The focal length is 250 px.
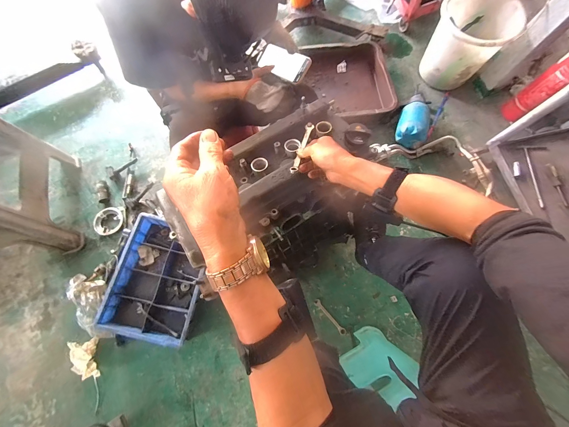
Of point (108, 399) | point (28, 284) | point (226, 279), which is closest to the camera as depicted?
point (226, 279)

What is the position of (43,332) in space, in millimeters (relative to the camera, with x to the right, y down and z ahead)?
(-922, 457, 944)

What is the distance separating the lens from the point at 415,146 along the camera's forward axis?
3.759ft

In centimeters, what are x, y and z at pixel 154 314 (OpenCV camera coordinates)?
(-48.1, 37.5, 91.5)

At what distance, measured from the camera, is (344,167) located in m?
0.421

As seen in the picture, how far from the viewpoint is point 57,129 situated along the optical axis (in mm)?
1173

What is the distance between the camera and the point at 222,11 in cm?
49.2

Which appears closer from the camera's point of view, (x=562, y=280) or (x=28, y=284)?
(x=562, y=280)

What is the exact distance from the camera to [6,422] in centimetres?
86.0

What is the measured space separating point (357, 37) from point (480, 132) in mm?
786

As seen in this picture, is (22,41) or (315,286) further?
(22,41)

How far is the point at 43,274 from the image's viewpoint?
1.030 m

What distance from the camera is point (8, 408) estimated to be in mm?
897

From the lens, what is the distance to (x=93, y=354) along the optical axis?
0.891 m

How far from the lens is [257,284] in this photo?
0.238 meters

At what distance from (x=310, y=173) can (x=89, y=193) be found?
1.089 meters

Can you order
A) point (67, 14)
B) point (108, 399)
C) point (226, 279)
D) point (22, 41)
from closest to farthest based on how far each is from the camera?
point (226, 279) < point (108, 399) < point (22, 41) < point (67, 14)

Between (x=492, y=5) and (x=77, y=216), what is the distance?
2008 millimetres

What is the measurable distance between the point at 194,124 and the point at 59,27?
5.425 ft

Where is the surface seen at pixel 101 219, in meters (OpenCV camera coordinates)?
(-0.783, 0.026, 1.057)

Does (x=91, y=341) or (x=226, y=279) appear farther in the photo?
(x=91, y=341)

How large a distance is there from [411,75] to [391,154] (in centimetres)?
54.1

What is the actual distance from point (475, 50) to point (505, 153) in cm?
44.8
